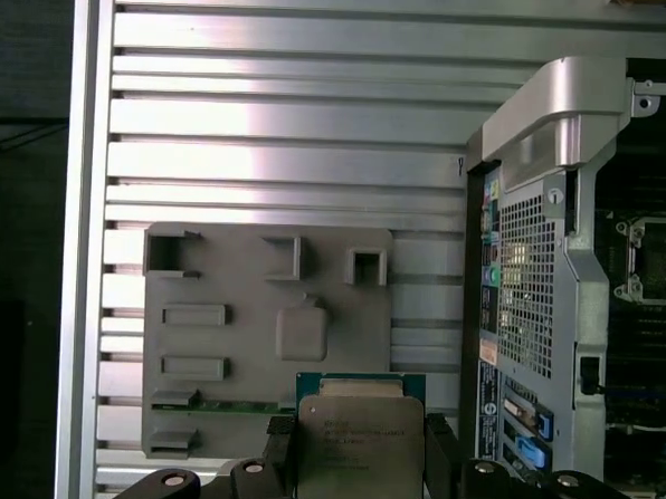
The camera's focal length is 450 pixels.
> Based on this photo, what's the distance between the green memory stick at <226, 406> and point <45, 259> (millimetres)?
approx. 1142 millimetres
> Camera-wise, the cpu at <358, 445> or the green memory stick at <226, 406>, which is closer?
the cpu
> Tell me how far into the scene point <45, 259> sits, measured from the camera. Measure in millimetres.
approx. 1250 millimetres
